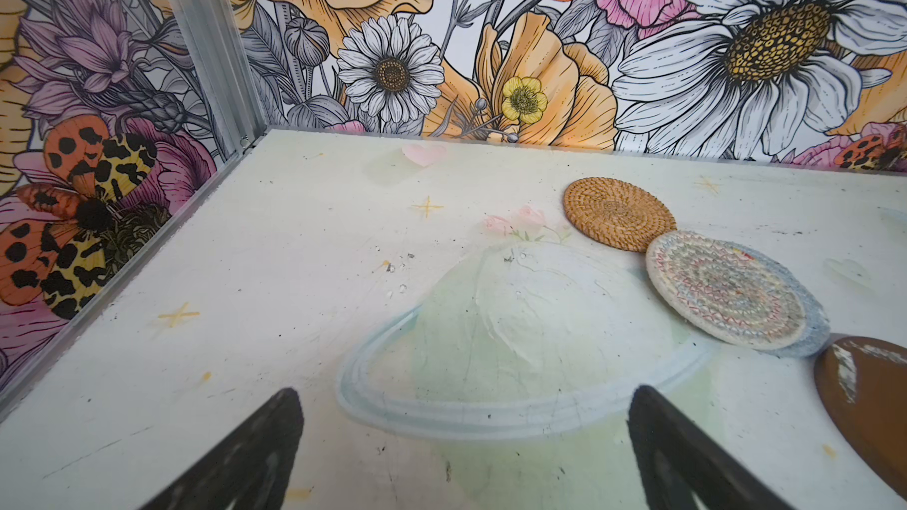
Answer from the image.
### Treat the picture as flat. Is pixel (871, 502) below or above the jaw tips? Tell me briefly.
Pixel (871, 502) appears below the jaw tips in the picture.

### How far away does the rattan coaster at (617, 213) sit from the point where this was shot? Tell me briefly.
It's 333 mm away.

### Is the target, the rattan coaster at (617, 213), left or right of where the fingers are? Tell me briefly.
Should be right.

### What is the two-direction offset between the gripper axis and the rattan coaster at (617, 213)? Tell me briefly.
Move the gripper 152 mm right and 58 mm down.

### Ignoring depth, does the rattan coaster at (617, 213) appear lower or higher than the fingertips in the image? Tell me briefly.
The rattan coaster at (617, 213) is higher in the image.

